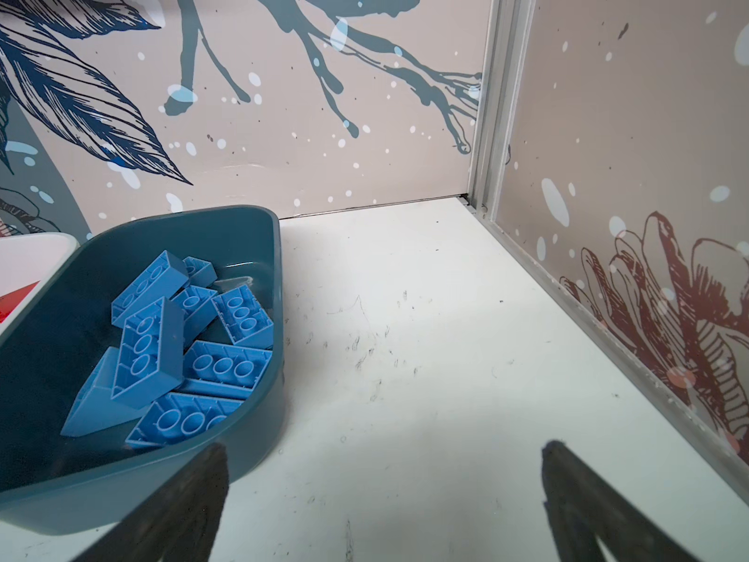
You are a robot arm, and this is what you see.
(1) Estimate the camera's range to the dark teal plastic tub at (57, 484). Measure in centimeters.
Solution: 12.7 centimeters
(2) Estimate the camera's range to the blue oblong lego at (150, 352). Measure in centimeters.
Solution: 20.8 centimeters
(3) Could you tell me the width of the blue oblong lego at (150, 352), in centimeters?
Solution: 4.4 centimeters
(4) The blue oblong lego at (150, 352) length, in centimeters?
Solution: 7.0 centimeters
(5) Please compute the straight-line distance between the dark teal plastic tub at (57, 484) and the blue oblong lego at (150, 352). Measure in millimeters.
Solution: 90 millimeters
